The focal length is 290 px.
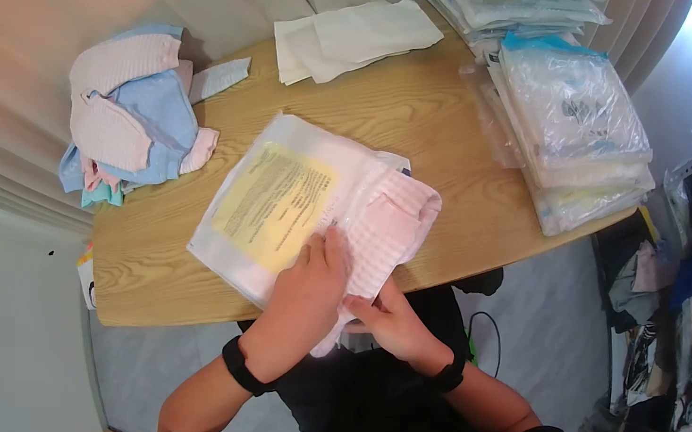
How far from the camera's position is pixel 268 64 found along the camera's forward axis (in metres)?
0.543

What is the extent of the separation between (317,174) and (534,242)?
0.340 meters

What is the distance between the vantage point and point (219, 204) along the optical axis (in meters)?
0.434

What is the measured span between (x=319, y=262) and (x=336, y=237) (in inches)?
1.93

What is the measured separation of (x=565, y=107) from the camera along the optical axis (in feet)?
1.195

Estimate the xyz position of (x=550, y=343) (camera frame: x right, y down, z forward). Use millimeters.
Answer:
(813, 509, 852)

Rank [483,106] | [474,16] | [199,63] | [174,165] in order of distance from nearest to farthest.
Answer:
[474,16] → [483,106] → [174,165] → [199,63]

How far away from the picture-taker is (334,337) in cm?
34.0

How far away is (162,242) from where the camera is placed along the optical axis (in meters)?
0.469

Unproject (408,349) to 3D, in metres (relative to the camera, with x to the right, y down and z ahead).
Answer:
(0.069, 0.147, 0.290)

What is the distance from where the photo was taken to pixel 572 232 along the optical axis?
13.77 inches

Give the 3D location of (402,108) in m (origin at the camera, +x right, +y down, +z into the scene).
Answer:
(0.095, -0.177, 0.451)

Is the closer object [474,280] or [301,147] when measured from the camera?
[301,147]

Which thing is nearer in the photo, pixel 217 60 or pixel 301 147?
pixel 301 147

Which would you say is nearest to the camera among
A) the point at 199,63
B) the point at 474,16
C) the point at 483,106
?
the point at 474,16

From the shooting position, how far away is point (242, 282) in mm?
396

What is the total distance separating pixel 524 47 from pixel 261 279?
0.583 m

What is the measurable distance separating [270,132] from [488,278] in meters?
0.494

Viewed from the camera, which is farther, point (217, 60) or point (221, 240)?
point (217, 60)

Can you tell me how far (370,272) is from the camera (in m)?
0.340

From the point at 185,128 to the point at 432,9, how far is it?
1.940 feet

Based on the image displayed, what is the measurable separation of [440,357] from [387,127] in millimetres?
344

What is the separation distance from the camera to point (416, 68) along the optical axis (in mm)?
457
